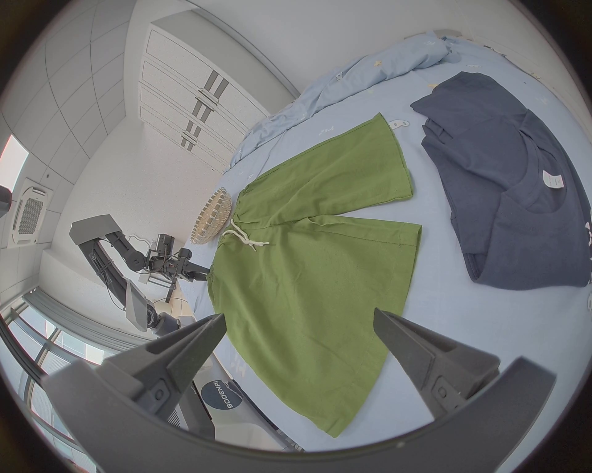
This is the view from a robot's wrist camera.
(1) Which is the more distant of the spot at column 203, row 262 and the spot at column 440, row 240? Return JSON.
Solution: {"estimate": "spot at column 203, row 262"}
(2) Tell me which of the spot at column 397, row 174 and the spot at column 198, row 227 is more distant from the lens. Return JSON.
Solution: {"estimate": "spot at column 198, row 227"}
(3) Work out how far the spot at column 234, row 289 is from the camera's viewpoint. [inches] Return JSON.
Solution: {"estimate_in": 11.9}
